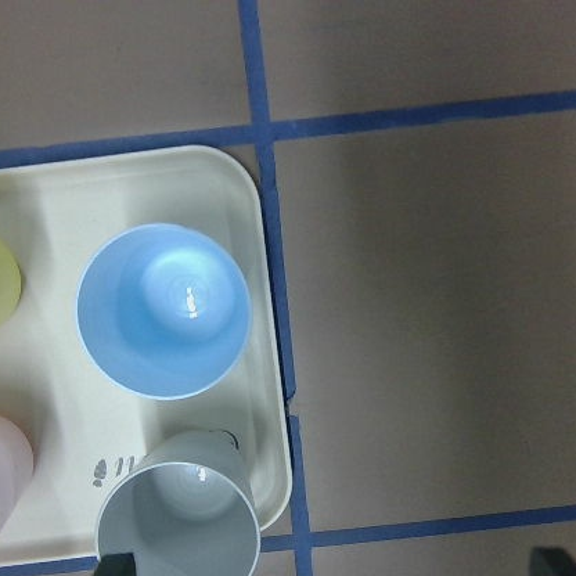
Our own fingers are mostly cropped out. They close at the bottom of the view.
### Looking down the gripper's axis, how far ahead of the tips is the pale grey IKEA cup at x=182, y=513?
21.0 centimetres.

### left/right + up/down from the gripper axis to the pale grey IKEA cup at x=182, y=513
Left by 7.1 centimetres, down by 7.2 centimetres.

